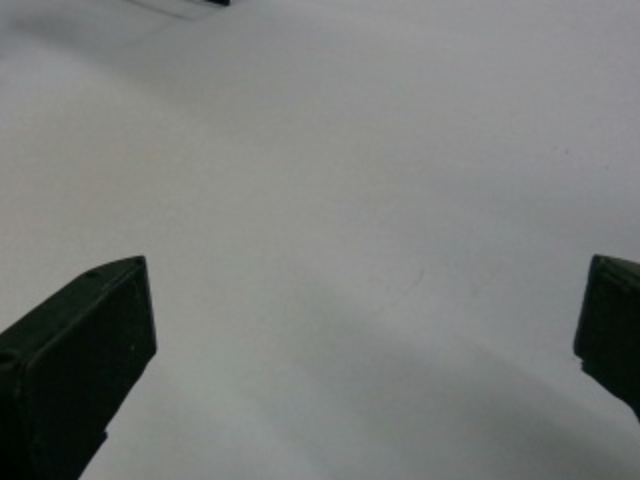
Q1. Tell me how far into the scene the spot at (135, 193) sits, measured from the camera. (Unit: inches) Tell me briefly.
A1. Around 8.4 inches.

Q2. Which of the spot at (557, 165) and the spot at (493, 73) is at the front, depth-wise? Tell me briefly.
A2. The spot at (557, 165), I think.

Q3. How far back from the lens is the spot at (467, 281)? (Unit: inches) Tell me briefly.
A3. The spot at (467, 281) sits about 5.9 inches away.

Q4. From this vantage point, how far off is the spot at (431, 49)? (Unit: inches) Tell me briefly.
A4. About 9.4 inches.

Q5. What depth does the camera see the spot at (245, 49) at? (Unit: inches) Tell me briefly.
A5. Roughly 11.1 inches from the viewpoint.

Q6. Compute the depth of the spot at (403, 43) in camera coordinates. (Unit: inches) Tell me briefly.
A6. Looks like 9.8 inches.

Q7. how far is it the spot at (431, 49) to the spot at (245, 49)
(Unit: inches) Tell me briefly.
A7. Around 4.7 inches.

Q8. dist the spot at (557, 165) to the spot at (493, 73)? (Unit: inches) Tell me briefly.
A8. Close to 2.7 inches.

